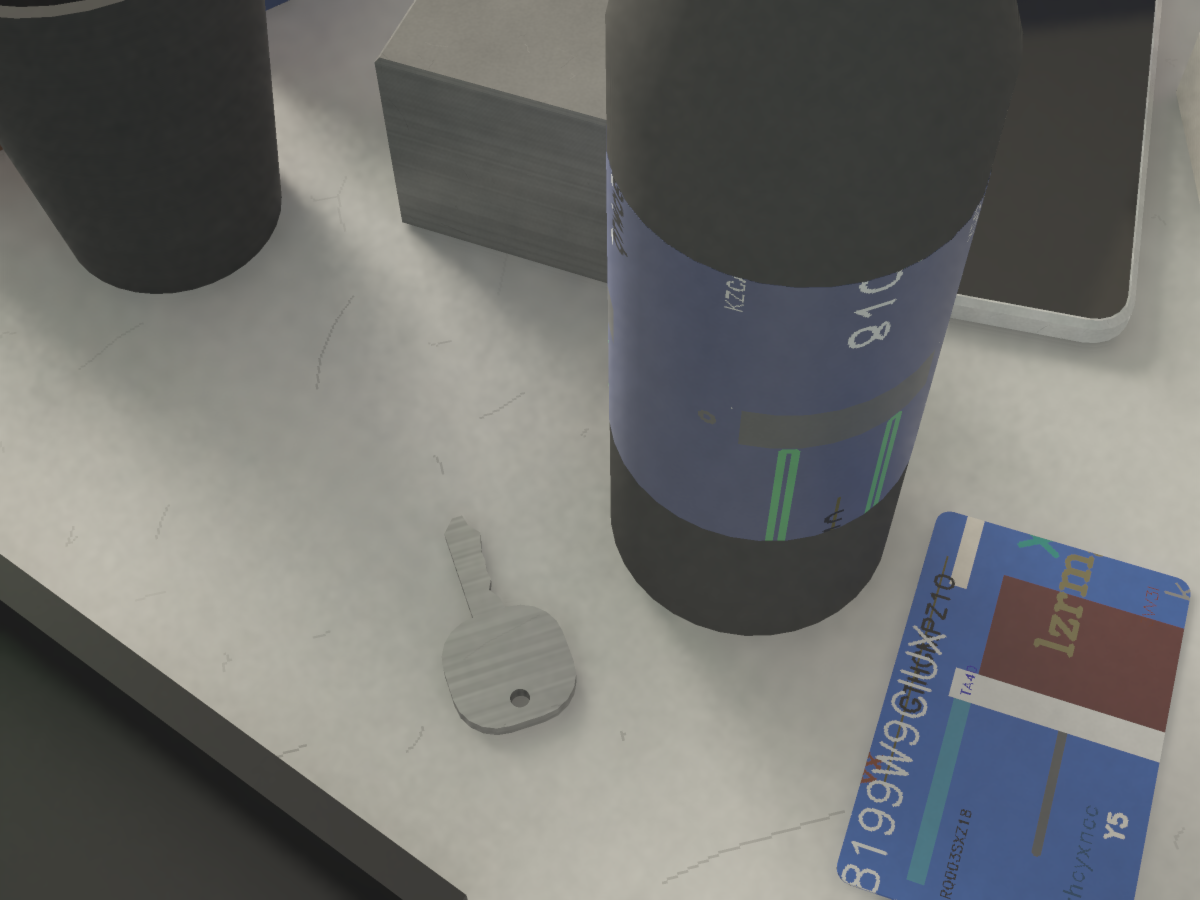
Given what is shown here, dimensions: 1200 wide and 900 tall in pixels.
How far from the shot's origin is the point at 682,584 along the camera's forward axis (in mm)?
322

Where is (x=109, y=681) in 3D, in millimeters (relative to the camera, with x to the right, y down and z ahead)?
(-93, 44, 304)

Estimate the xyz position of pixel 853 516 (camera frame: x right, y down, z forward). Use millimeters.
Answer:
(47, 12, 299)

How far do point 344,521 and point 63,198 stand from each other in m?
0.094

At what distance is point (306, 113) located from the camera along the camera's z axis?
413 mm

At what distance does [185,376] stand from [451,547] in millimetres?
79

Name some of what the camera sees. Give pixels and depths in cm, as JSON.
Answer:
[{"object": "card", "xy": [1018, 724], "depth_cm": 32.0}]

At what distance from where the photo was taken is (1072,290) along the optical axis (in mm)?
369

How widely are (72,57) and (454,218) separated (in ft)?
0.338

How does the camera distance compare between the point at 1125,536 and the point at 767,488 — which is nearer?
the point at 767,488

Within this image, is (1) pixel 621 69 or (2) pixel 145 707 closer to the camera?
(1) pixel 621 69

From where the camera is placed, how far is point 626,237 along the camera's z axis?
0.251 metres

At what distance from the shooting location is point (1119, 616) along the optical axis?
332mm

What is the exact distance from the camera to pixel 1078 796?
31.2 cm

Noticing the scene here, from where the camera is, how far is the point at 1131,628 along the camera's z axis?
331 mm

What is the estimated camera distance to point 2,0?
0.356 meters

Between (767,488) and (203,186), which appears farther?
(203,186)

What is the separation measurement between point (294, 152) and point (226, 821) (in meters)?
0.176
